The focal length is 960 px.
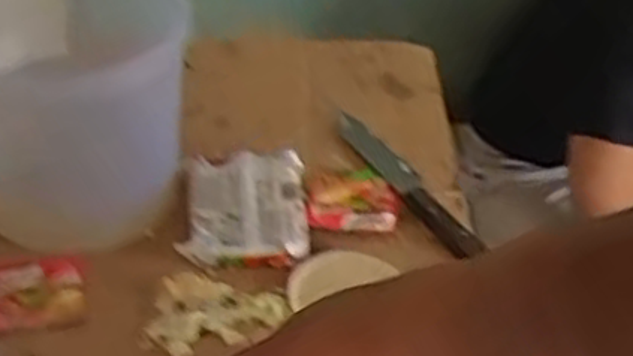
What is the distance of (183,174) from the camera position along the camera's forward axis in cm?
87.3

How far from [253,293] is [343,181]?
5.83 inches

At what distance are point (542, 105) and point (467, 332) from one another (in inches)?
54.71

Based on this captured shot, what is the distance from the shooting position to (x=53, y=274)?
0.79m

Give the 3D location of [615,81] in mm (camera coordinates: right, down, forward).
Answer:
(473, -152, 1545)

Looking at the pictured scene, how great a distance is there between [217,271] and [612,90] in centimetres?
94.9

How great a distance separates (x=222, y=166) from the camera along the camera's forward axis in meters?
0.85

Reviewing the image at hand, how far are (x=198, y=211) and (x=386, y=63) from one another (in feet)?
1.01

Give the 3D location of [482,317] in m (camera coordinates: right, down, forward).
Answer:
(0.041, 0.034, 0.236)

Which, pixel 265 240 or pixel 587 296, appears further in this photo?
pixel 265 240

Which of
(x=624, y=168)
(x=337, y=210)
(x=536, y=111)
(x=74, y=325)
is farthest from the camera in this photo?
(x=536, y=111)

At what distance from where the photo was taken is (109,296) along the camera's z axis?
78.1 cm

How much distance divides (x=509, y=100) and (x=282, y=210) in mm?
861

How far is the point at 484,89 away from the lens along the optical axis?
160.6 centimetres

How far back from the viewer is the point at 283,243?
787 millimetres

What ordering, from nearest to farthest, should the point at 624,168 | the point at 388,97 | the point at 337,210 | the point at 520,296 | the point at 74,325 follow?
the point at 520,296
the point at 74,325
the point at 337,210
the point at 388,97
the point at 624,168

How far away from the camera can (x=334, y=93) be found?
3.164 feet

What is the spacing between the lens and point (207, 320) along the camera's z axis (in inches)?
29.63

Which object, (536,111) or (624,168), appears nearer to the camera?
(624,168)

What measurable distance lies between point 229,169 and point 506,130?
864mm

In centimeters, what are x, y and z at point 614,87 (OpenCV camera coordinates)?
(46.9, -14.2, 154.2)

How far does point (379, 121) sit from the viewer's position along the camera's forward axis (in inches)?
37.38

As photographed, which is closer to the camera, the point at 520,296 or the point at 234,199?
the point at 520,296
